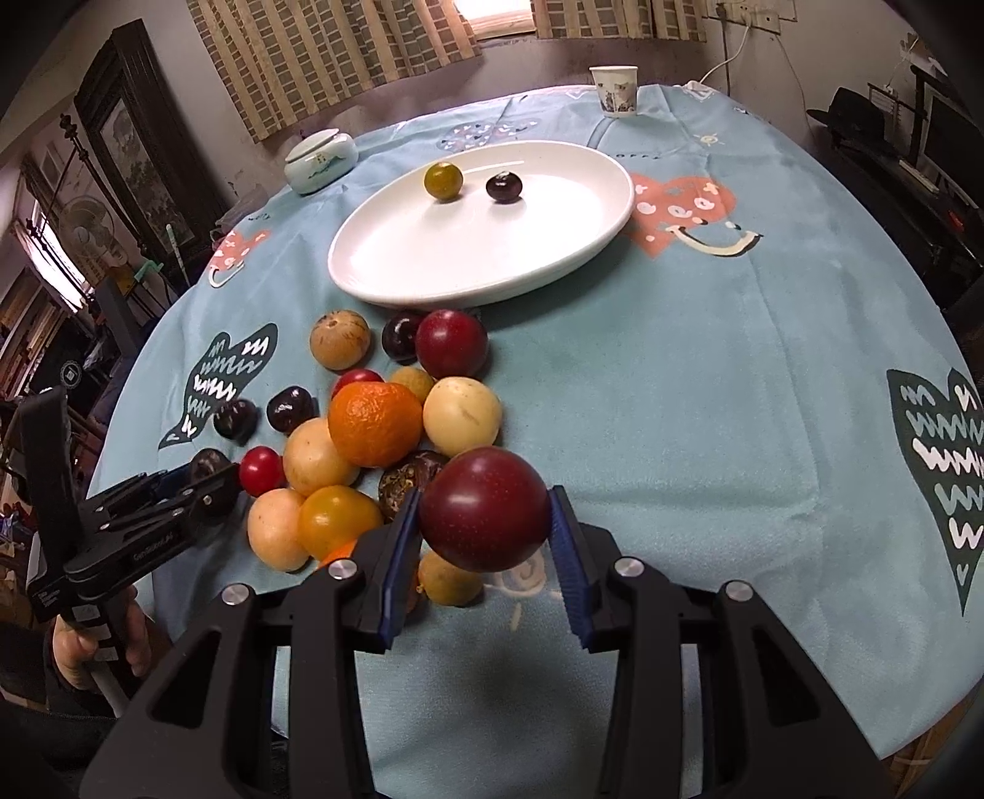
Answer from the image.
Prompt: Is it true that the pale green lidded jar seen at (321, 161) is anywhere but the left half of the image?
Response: no

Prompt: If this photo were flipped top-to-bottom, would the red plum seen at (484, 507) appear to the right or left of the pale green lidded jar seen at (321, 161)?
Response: right

